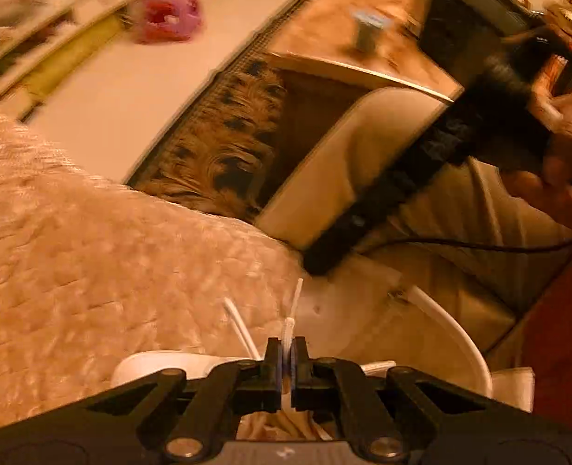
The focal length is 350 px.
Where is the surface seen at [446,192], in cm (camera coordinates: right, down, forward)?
(13.9, -3.7, 27.7)

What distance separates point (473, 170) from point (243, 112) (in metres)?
0.989

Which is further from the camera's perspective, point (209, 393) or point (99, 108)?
point (99, 108)

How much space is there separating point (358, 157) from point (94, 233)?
0.322 metres

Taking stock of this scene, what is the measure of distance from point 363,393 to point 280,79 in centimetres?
59.7

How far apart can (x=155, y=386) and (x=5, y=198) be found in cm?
49.5

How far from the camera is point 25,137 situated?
0.429 m

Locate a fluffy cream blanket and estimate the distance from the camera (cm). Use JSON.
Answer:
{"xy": [50, 242], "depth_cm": 37.1}

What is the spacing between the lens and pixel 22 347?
11.61 inches

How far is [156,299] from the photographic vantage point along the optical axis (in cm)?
34.4

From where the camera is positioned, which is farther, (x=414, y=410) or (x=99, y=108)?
(x=99, y=108)

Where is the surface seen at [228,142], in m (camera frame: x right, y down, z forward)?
(-0.179, -0.282, 1.037)

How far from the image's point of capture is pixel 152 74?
1.291 metres

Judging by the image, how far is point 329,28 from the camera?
0.582 meters

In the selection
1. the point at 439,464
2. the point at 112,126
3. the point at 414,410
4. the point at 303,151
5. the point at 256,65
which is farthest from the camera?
the point at 256,65

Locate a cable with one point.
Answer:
[468,245]

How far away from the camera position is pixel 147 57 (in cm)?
138.9

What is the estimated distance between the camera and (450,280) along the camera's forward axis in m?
0.297

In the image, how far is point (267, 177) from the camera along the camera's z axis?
958 millimetres
